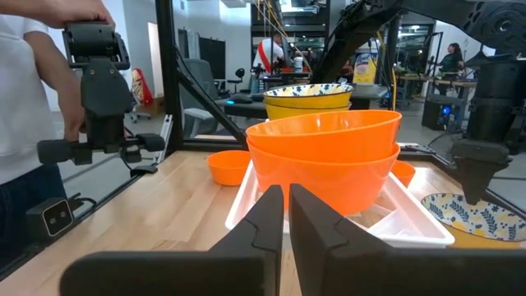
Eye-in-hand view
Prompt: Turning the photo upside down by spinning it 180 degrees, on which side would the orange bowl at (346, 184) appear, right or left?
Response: left

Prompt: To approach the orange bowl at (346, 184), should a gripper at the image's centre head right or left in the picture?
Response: right

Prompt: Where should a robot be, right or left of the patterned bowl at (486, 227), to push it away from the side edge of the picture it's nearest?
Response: right

